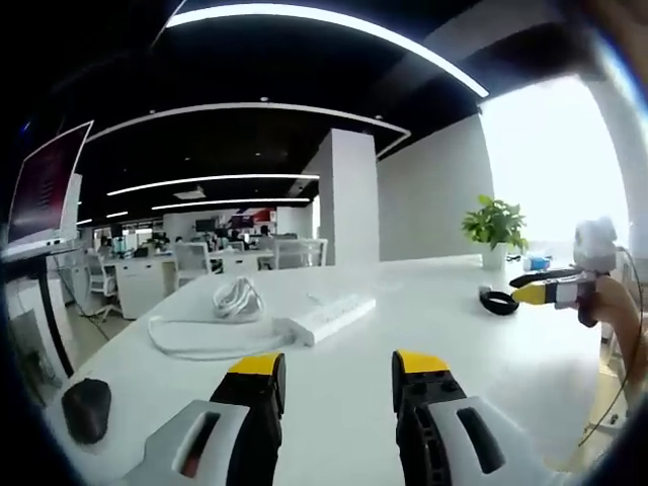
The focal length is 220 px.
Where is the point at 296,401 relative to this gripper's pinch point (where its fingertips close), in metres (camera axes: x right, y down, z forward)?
(-0.036, 0.096, 0.048)

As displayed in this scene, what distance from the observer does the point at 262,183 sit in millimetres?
4791

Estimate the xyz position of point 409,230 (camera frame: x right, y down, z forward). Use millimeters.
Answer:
(1187, -354, 3285)

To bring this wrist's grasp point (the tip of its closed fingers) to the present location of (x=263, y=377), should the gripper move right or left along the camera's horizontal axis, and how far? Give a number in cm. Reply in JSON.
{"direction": "left", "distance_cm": 2.8}

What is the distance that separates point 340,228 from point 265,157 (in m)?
2.406

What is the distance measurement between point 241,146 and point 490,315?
4181mm

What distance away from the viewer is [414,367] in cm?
7.8

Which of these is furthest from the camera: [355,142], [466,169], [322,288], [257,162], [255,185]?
[255,185]

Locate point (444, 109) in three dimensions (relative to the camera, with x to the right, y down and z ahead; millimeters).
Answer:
(1425, -1853, 2062)

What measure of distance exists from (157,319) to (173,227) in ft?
17.601

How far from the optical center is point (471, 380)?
172mm

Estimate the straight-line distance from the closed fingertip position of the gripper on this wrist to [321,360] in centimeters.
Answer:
15.0

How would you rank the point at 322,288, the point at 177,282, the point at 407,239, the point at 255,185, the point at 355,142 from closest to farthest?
the point at 322,288, the point at 177,282, the point at 355,142, the point at 407,239, the point at 255,185

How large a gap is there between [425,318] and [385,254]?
12.037ft

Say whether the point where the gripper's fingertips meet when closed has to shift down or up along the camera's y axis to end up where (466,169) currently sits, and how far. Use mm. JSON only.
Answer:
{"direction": "up", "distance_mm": 1073}

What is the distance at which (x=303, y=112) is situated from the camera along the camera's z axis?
2.591 meters

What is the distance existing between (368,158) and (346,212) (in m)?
0.900

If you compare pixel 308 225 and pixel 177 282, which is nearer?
pixel 177 282

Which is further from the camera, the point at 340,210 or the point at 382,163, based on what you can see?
the point at 382,163

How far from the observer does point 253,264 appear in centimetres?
219.6

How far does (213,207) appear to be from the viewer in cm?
467.5

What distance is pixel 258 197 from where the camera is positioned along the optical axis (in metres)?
5.059

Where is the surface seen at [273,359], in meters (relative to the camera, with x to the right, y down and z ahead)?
(-0.030, 0.052, 0.093)

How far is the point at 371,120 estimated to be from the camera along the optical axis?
2632mm

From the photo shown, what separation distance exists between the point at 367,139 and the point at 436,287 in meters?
2.917

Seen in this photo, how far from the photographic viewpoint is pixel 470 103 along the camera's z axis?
1773 mm
